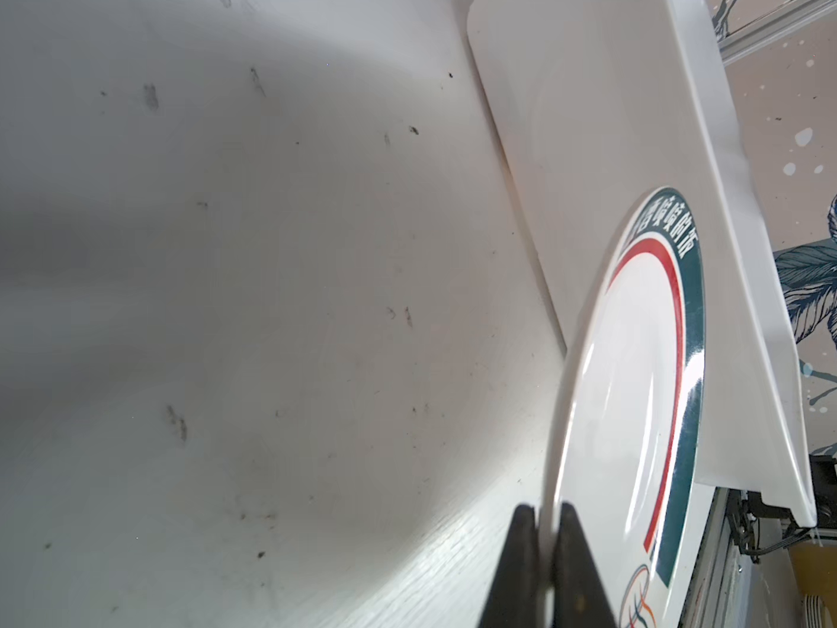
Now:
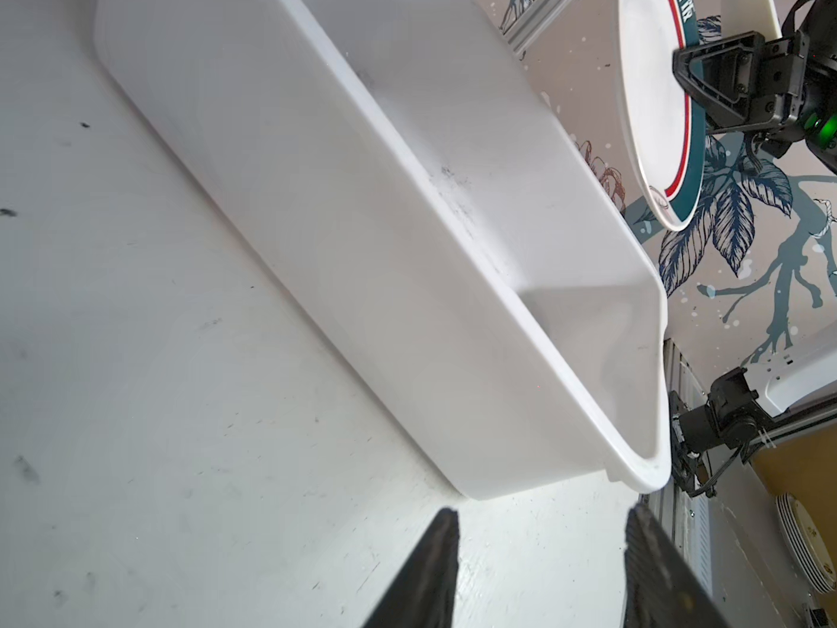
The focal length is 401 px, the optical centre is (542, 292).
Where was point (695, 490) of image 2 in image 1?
[745, 549]
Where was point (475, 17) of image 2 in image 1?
[710, 54]
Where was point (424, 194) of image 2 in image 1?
[728, 222]
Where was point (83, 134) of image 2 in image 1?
[449, 82]
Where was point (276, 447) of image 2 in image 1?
[511, 366]
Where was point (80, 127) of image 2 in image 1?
[448, 76]
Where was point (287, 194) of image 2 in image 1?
[584, 177]
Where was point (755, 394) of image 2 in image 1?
out of view
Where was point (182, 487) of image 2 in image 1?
[468, 371]
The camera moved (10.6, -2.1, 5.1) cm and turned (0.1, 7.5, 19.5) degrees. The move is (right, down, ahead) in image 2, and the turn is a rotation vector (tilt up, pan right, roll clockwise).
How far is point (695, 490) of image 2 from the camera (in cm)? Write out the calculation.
Same point in image 1: (745, 549)
Lens distortion: small, but non-square pixels can throw off triangulation
Depth by eye ≈ 61.5 cm
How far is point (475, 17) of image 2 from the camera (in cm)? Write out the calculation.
Same point in image 1: (710, 54)
Lens distortion: small, but non-square pixels can throw off triangulation
Depth by eye ≈ 42.0 cm
